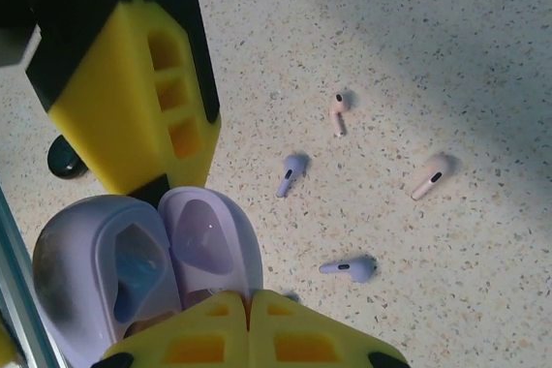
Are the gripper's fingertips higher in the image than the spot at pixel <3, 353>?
Yes.

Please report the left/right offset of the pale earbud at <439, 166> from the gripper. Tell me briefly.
Just about 12.2 centimeters to the right.

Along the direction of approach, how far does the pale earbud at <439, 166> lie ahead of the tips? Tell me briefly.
Estimated 14.7 centimeters.

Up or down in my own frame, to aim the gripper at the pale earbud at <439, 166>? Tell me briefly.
Move the gripper down.

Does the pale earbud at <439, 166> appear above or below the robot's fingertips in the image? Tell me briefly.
In the image, the pale earbud at <439, 166> is above the robot's fingertips.

